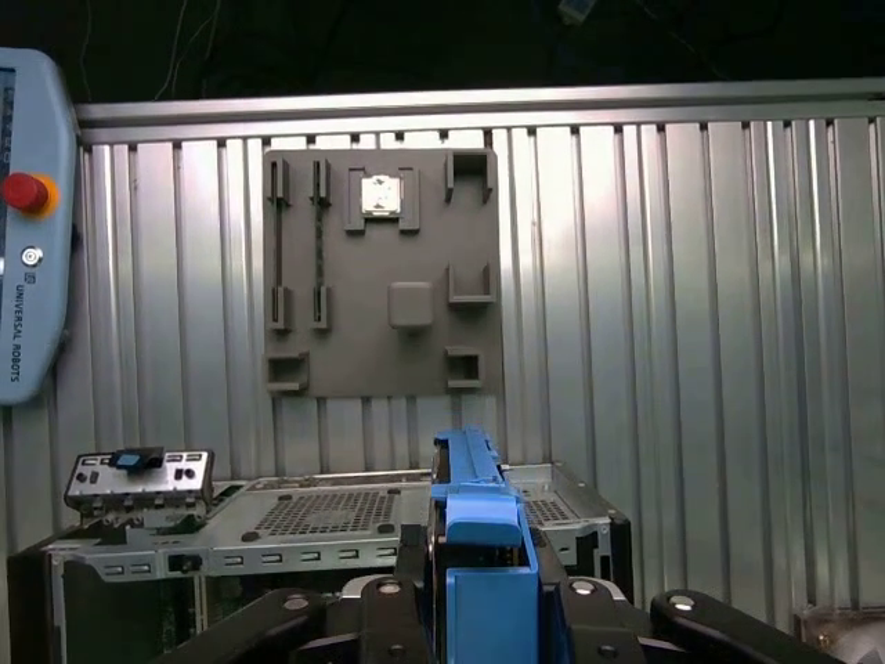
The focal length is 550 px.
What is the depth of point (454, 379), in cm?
45.9
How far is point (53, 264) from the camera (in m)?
0.45
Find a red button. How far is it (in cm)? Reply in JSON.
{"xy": [25, 194], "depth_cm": 43.0}
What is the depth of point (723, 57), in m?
1.35
